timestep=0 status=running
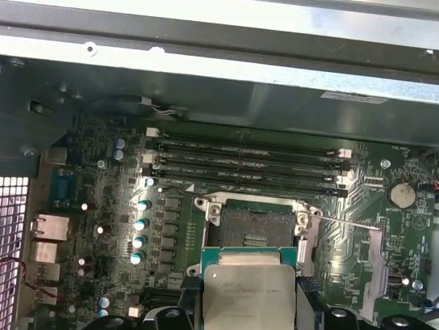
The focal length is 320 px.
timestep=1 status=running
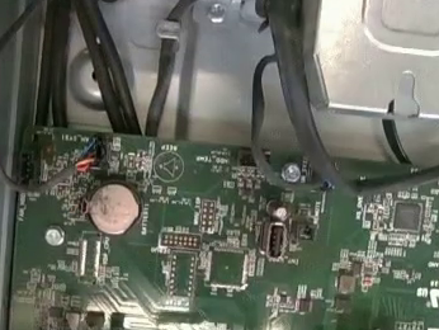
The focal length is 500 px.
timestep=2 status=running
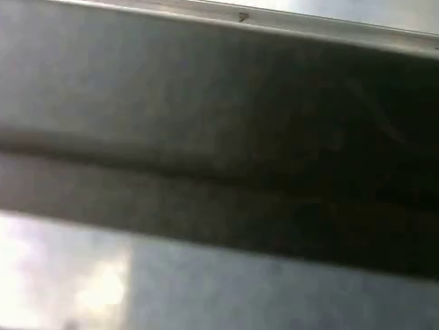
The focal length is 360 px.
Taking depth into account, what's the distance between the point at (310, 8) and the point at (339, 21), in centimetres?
1.8
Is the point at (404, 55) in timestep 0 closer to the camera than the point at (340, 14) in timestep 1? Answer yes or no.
yes
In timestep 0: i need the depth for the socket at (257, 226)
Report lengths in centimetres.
25.4
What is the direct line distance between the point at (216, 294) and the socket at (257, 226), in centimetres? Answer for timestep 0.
11.5
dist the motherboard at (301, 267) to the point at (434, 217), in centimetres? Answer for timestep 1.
6.2
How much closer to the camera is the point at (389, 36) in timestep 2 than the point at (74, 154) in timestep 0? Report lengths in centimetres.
6.1
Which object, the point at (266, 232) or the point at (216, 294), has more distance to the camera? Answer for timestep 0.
point at (266, 232)
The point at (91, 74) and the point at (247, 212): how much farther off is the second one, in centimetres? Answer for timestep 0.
9.1
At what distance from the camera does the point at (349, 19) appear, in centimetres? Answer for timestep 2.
19.2
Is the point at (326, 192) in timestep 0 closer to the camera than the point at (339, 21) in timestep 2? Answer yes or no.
no
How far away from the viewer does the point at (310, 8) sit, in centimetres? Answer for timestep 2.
19.4
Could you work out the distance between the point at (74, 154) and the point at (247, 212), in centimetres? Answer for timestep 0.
14.3
